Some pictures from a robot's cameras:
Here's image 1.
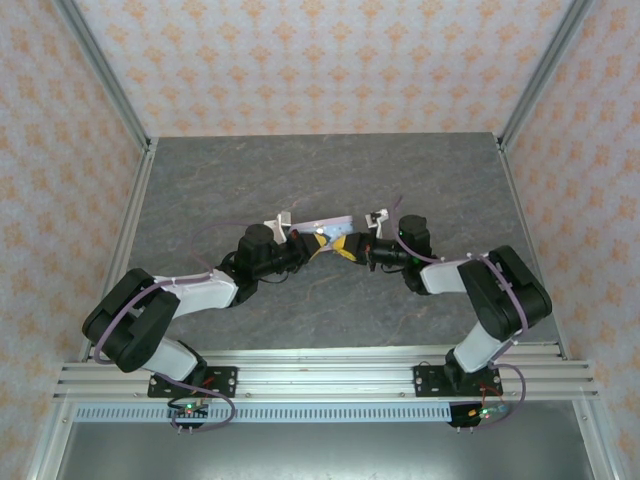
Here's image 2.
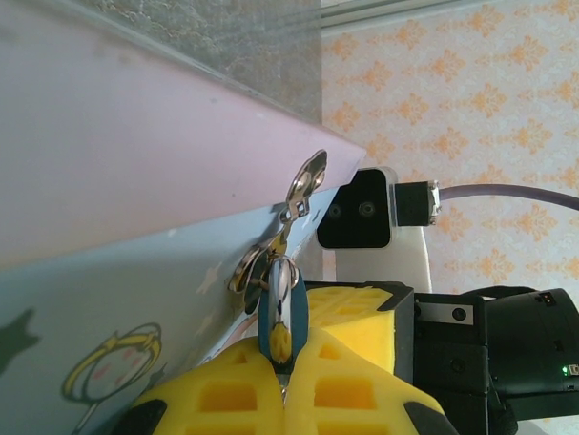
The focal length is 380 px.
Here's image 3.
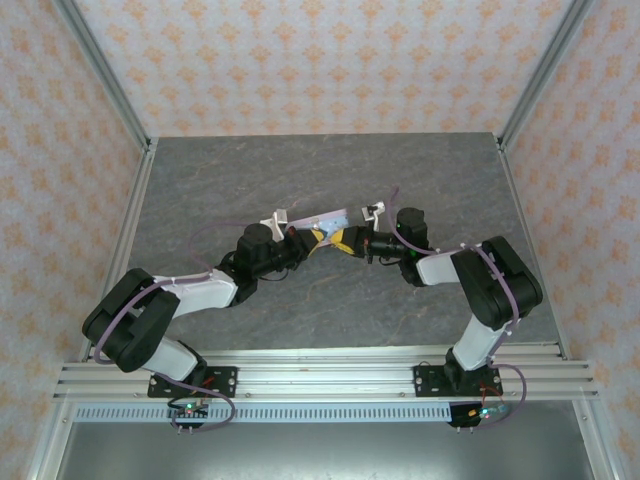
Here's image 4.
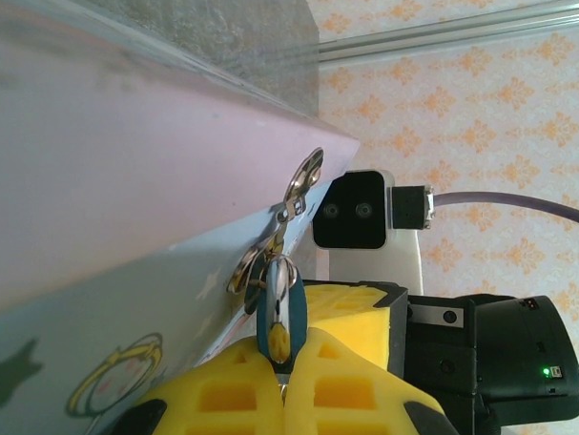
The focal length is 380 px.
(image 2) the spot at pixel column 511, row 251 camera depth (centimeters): 62.5
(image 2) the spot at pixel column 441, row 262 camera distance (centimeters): 65.6
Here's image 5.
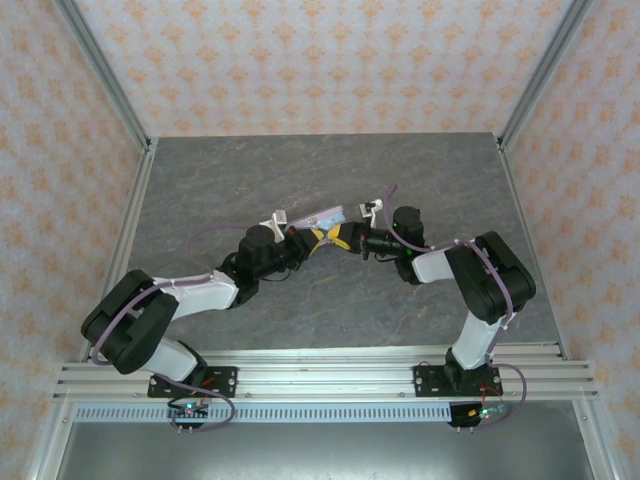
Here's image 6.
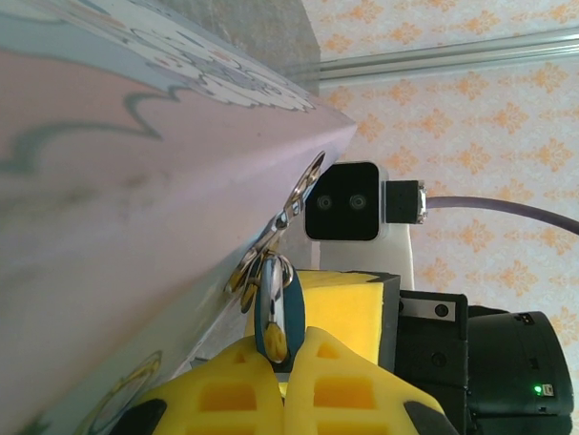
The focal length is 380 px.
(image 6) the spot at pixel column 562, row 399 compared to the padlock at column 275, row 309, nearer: padlock at column 275, row 309
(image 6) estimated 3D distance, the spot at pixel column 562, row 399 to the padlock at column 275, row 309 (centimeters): 20.2
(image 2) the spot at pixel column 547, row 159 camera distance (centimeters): 61.8
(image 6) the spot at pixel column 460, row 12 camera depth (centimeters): 63.0
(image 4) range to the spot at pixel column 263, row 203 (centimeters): 8.7
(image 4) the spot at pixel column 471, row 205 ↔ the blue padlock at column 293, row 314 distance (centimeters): 66.1
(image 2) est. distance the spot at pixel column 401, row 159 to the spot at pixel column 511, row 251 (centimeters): 23.9
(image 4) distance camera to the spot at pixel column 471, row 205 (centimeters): 66.5
